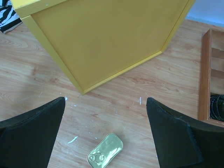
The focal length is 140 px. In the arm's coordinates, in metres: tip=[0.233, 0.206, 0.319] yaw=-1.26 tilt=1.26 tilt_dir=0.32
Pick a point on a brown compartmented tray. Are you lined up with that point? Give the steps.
Brown compartmented tray: pixel (206, 77)
Going straight down, the gripper lands at: (111, 126)
Gap right in the image ≈ 0.315 m
Gap up in the image ≈ 0.148 m
Image right, in the arm's axes = (cos(yaw), sin(yaw)) = (cos(-1.26), sin(-1.26)) = (0.306, -0.952)
Image up, in the arm's axes = (-sin(yaw), cos(yaw)) = (0.952, 0.306)
Move = gap right * image right + gap up * image up = 0.315 * (0.306, -0.952) + 0.148 * (0.952, 0.306) = (0.237, -0.255) m
New position = tip + move = (0.233, 0.206) + (0.237, -0.255) = (0.470, -0.049) m
Length of the move = sqrt(0.237^2 + (-0.255)^2) = 0.348 m
Lined up (within 0.02 m)? 0.348 >= 0.02, so no
